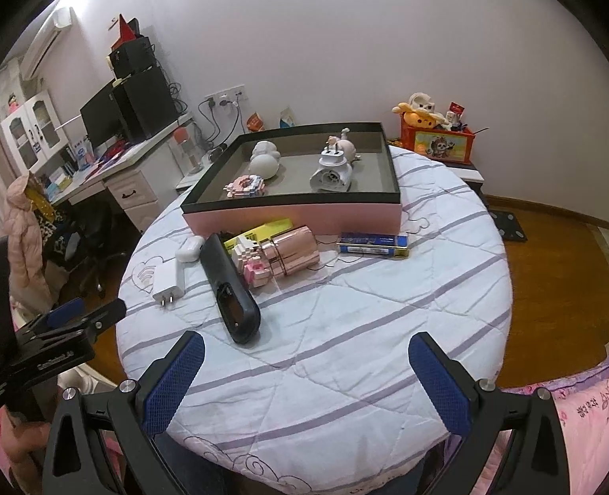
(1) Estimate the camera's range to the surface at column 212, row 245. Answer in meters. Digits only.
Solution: 0.282
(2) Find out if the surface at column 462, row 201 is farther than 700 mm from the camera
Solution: no
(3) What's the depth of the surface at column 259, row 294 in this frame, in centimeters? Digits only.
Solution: 25.3
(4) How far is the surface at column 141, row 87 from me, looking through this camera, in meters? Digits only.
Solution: 0.813
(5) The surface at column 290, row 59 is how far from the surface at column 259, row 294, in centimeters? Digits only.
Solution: 118.8
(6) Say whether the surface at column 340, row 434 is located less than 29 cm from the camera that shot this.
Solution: yes
